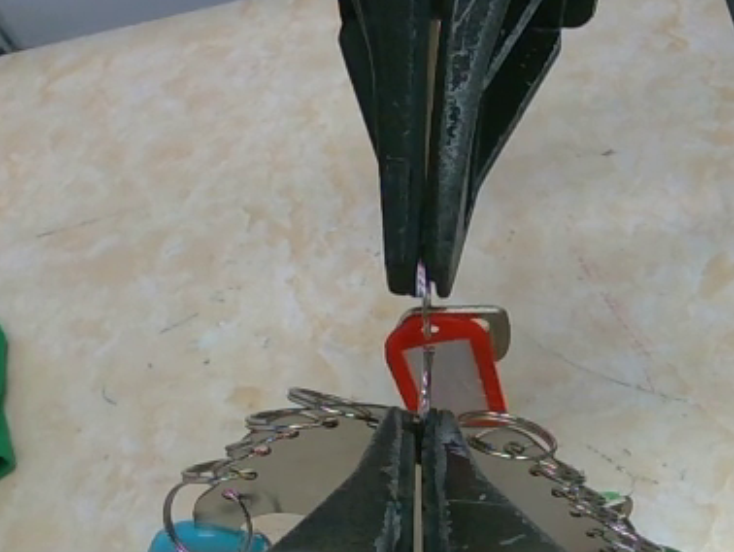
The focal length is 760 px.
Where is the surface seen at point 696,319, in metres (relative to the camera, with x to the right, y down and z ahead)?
(0.149, 0.020, 0.334)

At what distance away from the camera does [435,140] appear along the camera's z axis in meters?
0.136

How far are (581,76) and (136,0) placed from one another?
1.652 ft

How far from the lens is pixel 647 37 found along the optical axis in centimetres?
48.2

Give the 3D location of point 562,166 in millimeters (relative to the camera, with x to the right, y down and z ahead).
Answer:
(110, -62, 427)

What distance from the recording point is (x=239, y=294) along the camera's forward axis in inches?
17.25

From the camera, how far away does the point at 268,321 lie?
41.6cm

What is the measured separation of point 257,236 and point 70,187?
0.608ft

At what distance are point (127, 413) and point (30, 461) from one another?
0.185ft

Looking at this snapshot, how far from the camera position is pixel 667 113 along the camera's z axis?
1.410 ft

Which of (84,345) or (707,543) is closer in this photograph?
(707,543)

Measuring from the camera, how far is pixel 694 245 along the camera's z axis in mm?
361

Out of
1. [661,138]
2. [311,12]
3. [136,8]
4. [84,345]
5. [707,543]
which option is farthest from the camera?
[136,8]

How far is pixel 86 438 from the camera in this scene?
40.0 cm

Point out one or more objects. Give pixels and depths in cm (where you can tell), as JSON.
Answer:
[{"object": "red-tagged key", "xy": [449, 364], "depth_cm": 15.6}, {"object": "keyring", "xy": [296, 459]}]

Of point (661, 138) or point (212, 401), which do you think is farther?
point (661, 138)

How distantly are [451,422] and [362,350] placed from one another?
0.799 feet

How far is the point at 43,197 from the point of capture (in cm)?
57.4
